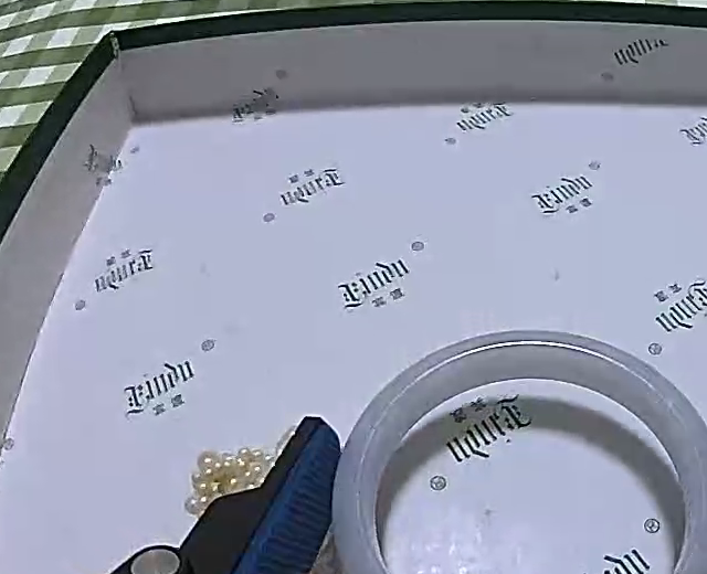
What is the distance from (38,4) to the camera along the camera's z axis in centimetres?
32.1

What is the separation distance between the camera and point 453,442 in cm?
13.9

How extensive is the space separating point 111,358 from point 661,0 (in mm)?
248

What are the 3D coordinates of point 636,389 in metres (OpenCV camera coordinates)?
(0.054, 0.020, 0.122)

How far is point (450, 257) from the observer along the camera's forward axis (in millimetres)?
172

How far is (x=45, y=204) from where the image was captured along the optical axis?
0.181 m

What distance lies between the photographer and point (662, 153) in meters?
0.187

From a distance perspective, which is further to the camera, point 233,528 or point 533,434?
point 533,434

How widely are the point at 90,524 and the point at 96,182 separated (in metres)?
0.111

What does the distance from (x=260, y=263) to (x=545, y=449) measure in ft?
0.288

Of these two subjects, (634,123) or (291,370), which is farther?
(634,123)

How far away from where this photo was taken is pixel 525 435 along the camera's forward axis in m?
0.137

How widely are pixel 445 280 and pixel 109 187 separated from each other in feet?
0.379

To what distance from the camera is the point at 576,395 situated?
141 mm

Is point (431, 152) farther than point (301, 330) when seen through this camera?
Yes

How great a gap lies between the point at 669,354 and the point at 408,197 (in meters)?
0.083

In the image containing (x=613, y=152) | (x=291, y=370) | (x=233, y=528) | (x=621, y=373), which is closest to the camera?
(x=233, y=528)

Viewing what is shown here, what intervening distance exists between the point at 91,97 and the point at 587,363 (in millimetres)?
169

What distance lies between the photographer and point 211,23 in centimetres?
20.8

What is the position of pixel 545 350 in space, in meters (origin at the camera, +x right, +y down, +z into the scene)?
(0.037, 0.013, 0.129)

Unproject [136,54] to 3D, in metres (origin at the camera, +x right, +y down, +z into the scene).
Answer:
(-0.077, -0.076, 0.215)

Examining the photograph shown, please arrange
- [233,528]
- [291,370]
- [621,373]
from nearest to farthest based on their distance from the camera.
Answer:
[233,528]
[621,373]
[291,370]

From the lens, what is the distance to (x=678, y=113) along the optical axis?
0.198 meters
